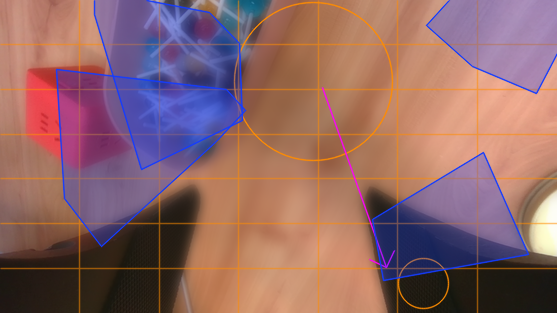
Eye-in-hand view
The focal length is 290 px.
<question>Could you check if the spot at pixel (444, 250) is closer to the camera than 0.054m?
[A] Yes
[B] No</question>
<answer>B</answer>
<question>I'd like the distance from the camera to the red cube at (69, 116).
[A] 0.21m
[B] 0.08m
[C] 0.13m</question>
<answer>A</answer>
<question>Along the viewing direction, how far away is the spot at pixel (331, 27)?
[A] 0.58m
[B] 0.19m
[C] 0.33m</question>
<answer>B</answer>
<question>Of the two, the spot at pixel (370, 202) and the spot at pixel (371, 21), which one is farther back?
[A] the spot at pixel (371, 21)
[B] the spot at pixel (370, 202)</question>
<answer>A</answer>
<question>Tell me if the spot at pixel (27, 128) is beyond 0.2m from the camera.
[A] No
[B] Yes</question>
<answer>B</answer>
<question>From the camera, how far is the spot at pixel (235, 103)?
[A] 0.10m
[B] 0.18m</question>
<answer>B</answer>
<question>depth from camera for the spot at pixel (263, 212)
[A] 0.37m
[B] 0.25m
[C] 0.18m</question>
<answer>B</answer>
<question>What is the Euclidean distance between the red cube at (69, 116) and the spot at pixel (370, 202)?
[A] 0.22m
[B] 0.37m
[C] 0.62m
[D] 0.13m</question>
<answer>A</answer>
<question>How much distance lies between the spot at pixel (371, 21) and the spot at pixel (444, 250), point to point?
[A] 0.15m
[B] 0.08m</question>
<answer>A</answer>
